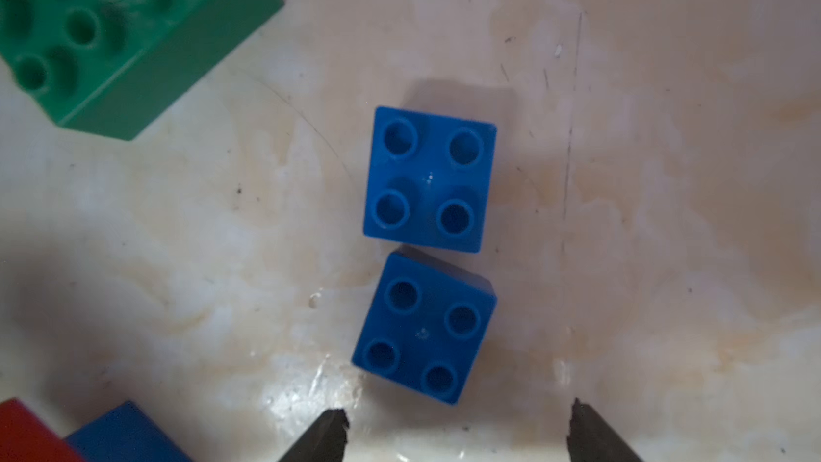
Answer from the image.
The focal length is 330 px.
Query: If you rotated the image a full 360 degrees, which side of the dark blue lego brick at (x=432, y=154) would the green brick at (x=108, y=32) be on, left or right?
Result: left
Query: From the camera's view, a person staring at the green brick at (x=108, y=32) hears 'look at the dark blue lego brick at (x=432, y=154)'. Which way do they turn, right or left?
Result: right
